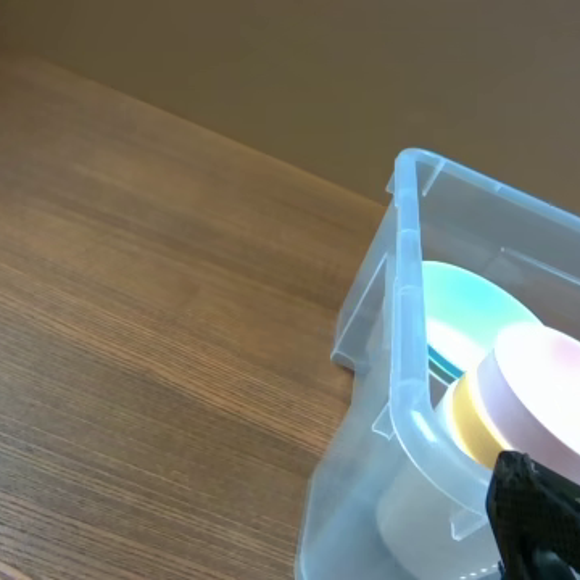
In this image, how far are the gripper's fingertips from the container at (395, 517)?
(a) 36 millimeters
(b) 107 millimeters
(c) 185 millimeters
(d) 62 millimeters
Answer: b
